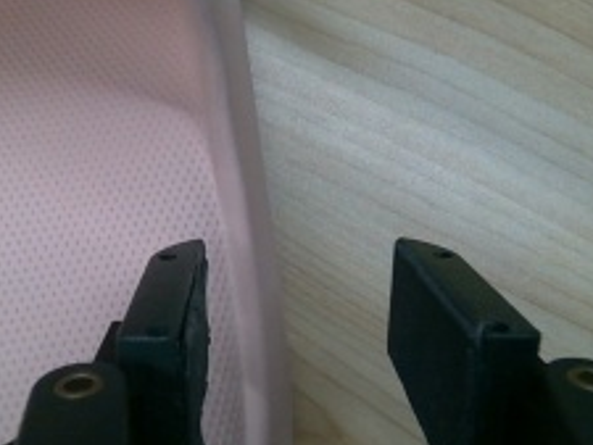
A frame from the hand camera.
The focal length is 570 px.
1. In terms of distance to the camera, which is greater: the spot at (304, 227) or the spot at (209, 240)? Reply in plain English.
The spot at (304, 227) is the more distant one.
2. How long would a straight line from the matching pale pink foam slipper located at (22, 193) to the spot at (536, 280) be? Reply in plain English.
Somewhere around 13.0 cm.
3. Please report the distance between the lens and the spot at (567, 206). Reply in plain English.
I'd say 16.2 cm.
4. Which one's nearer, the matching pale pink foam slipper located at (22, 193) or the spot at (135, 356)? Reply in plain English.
Should be the spot at (135, 356).
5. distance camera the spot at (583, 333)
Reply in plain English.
The spot at (583, 333) sits about 15.5 cm away.
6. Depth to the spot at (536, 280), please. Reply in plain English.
15.7 cm from the camera.
